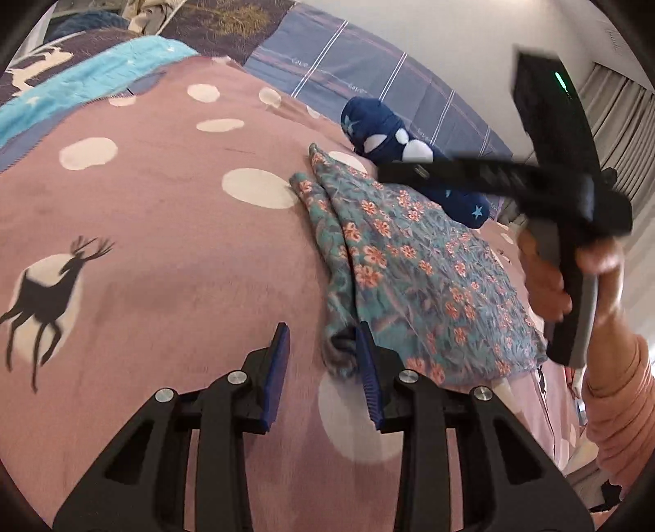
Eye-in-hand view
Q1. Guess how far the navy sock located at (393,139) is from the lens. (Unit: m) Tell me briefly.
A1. Estimated at 0.396 m.

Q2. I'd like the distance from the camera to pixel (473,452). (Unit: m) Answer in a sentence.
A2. I'd estimate 0.048 m.

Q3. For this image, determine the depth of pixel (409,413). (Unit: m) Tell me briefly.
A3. Looks like 0.065 m.

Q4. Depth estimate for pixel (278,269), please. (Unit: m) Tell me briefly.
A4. 0.154 m, roughly.

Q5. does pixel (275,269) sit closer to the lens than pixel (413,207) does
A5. yep

